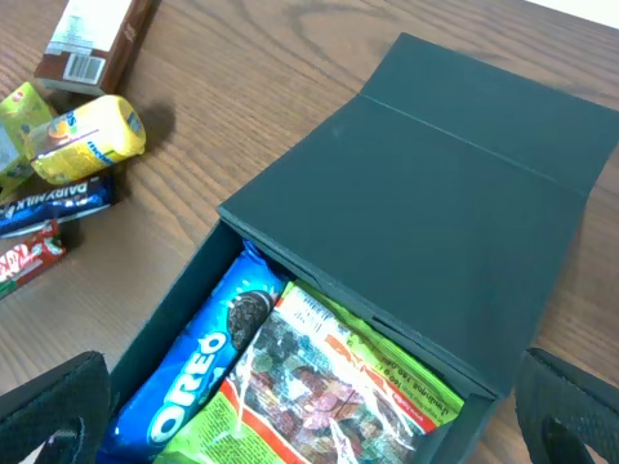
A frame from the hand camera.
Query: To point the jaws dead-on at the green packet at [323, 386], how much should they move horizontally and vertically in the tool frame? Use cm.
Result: Right 1.1 cm / down 14.2 cm.
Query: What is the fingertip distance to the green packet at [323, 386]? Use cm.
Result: 20.1 cm.
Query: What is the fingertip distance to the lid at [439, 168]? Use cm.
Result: 25.8 cm.
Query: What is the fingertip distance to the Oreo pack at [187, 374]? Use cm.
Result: 21.6 cm.
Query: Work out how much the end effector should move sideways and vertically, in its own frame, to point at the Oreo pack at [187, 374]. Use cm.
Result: Left 8.1 cm / down 13.7 cm.
